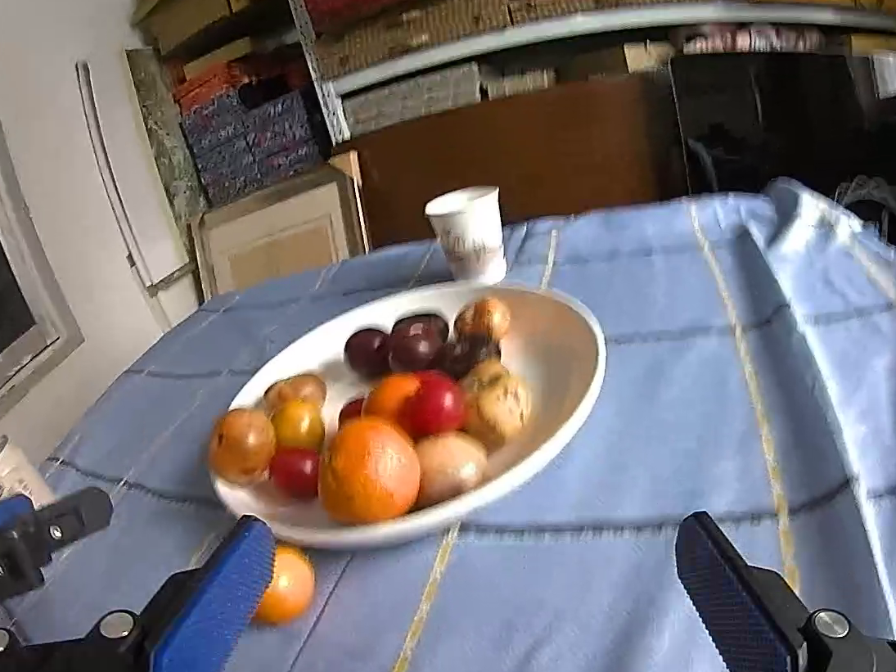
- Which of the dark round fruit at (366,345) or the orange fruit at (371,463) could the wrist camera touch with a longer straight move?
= the dark round fruit
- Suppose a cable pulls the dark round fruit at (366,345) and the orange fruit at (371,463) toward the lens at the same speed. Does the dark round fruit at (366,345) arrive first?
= no
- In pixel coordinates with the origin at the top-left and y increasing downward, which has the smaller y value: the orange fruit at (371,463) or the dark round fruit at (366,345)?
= the dark round fruit
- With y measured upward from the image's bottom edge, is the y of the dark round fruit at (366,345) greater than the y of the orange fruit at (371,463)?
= yes
